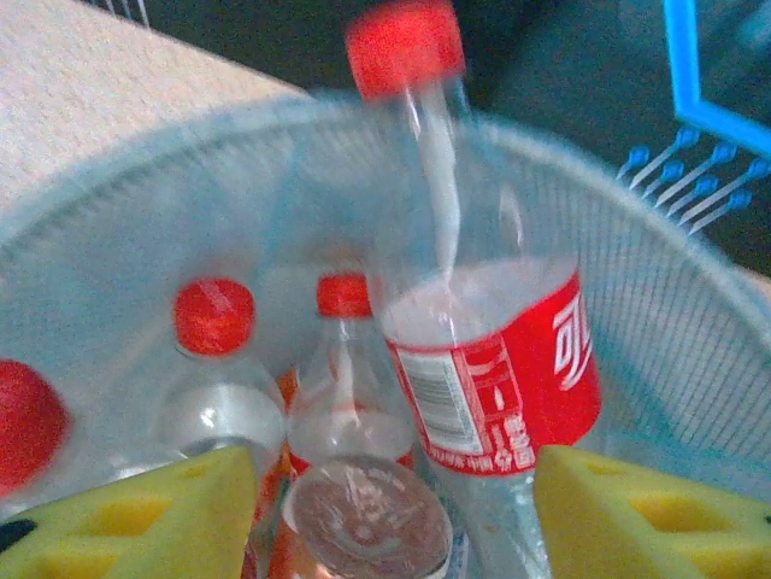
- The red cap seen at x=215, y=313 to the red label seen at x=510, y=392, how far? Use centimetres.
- Roughly 11.2 cm.
